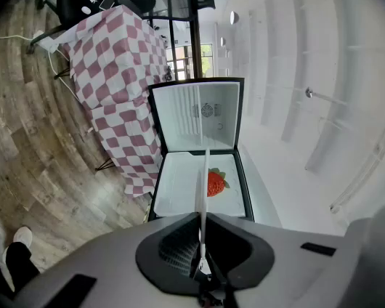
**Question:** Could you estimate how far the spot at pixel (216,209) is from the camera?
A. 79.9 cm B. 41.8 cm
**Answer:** B

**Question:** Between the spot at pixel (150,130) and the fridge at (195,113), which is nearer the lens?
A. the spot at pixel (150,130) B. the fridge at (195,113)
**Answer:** A

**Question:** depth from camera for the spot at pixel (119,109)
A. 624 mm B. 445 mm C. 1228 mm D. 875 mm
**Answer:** B

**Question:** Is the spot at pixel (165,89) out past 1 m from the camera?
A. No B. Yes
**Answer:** A

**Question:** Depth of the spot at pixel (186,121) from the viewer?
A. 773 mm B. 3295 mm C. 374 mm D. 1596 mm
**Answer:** A

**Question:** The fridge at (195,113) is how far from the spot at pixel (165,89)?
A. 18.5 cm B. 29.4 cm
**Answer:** B

